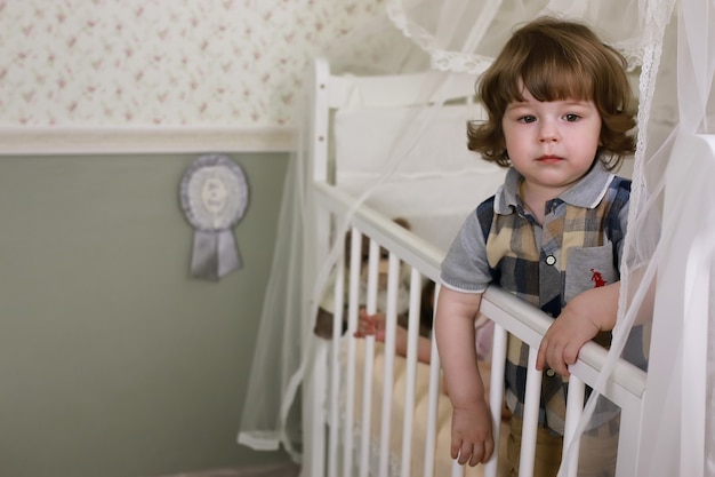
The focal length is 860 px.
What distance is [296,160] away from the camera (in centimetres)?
210

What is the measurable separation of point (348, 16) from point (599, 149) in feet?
3.94

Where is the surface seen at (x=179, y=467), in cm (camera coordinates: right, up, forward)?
(-48, -62, 233)

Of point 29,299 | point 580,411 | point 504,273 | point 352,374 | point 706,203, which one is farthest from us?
point 29,299

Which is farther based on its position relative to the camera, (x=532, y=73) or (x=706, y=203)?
(x=532, y=73)

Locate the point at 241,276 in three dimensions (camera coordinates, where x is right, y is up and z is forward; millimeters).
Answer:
(-305, -99, 2254)

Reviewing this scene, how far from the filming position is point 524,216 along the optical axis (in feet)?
3.75

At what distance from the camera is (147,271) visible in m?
2.17

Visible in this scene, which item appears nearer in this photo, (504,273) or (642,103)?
(642,103)

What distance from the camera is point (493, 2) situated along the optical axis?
1441mm

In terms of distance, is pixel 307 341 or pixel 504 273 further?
pixel 307 341

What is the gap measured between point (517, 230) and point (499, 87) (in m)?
0.19

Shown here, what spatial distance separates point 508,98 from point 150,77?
1182 mm

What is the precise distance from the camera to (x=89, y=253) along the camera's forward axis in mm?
2113

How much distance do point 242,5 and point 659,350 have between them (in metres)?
1.52

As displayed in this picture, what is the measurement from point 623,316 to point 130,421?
1.68 metres

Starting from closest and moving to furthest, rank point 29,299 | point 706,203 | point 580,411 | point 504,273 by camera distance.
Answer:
point 706,203 → point 580,411 → point 504,273 → point 29,299

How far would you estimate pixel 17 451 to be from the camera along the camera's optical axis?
2.15 metres

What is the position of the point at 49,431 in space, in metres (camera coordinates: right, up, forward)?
(-0.78, -0.49, 2.17)

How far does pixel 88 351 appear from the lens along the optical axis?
2168 mm

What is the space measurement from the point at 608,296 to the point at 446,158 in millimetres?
1089

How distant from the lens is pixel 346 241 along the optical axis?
1.92 metres

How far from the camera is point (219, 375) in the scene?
2314 millimetres
